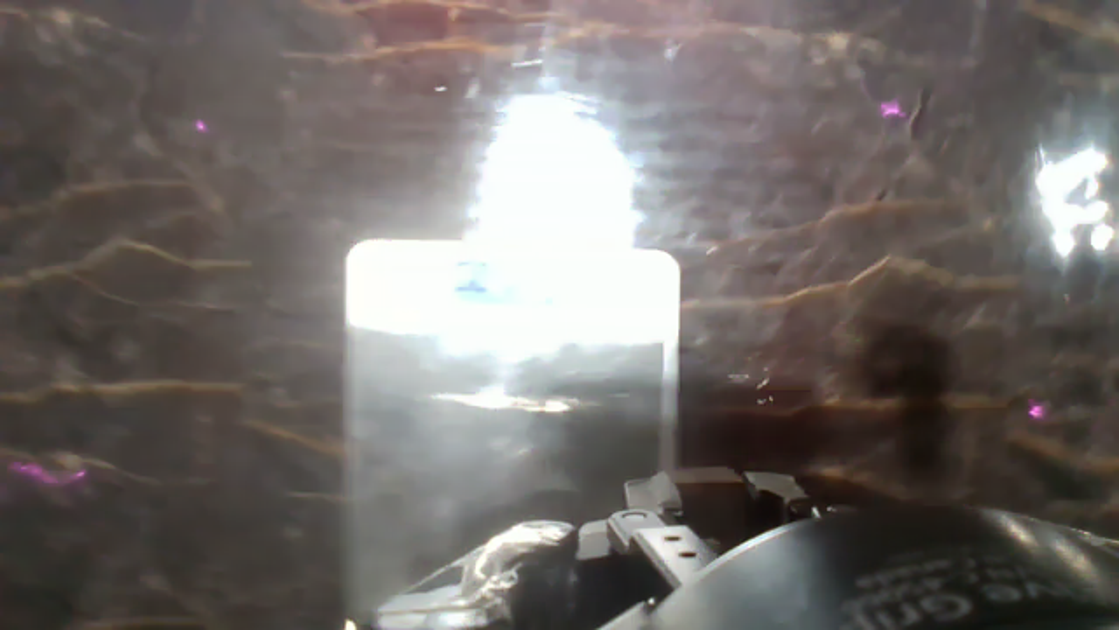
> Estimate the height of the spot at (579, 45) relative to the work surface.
It's 0.0cm up.
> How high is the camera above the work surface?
The camera is at 26.7cm.
